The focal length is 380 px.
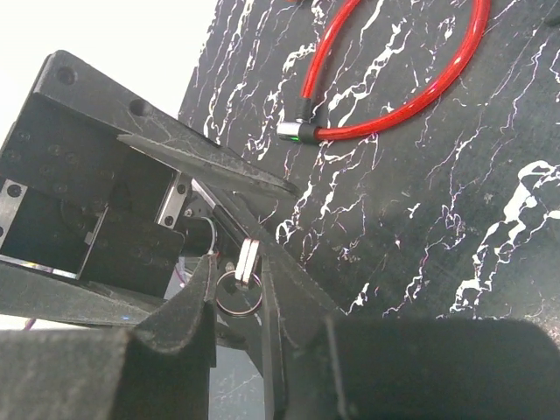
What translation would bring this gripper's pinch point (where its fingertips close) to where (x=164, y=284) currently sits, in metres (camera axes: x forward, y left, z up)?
(0.061, 0.045, -0.023)

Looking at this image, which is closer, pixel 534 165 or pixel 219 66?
pixel 534 165

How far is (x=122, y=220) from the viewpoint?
18.9 centimetres

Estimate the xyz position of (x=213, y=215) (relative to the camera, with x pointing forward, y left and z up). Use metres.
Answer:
(0.603, 0.107, -0.009)

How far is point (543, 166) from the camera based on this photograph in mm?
297

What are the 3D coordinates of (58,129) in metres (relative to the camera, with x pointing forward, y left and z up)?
(0.164, 0.101, 0.037)

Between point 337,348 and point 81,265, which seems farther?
point 81,265

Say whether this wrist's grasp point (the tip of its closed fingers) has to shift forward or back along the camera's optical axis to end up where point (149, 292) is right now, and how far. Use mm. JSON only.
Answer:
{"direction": "forward", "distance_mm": 55}

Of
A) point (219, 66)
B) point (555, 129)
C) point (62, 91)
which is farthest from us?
point (219, 66)

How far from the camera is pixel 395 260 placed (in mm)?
374

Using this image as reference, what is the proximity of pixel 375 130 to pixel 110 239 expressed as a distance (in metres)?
0.296

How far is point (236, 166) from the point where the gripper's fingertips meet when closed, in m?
0.040

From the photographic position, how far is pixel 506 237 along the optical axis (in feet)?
1.018

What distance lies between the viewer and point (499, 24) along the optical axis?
0.328 m

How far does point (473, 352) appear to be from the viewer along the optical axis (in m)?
0.034

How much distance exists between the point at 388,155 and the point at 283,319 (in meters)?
0.336

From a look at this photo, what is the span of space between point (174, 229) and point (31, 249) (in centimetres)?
7.4

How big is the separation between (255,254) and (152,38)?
26.40 inches

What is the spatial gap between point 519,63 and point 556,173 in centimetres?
9.4

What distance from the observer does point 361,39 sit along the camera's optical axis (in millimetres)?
426

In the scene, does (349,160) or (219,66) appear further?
(219,66)

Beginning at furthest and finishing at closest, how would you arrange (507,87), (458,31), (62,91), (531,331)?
(458,31) → (507,87) → (62,91) → (531,331)

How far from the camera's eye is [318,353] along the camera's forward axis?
0.044 m

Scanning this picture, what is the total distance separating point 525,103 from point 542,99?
0.011 m

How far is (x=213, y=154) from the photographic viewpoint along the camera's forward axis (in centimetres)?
16.3

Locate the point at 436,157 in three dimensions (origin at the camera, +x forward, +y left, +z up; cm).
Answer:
(35.5, -14.0, 4.7)

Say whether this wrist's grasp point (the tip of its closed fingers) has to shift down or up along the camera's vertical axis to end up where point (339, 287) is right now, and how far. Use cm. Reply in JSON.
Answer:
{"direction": "down", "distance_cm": 6.5}
